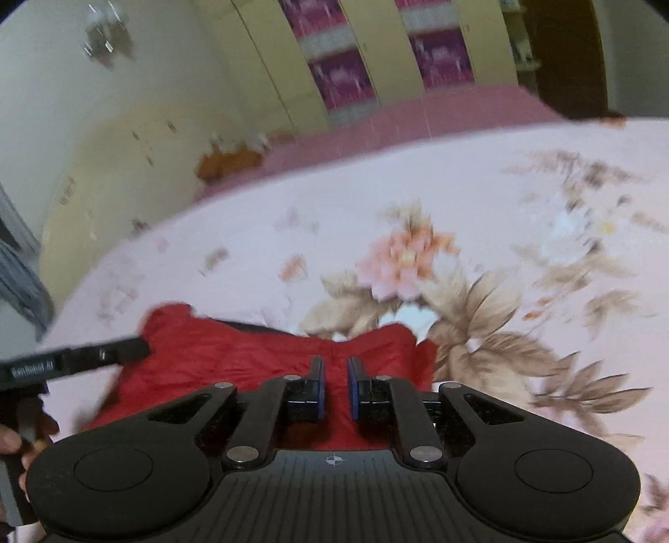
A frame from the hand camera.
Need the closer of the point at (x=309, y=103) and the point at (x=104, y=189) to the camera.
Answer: The point at (x=104, y=189), I think.
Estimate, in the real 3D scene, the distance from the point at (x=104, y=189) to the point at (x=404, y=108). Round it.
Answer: The distance is about 158 centimeters.
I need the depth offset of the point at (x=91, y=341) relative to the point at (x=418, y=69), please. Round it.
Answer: That's about -138 centimeters.
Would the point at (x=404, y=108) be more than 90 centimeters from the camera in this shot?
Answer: Yep.
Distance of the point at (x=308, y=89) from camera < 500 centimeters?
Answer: Yep.
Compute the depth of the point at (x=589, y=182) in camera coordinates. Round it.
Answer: Looks like 25 centimeters.
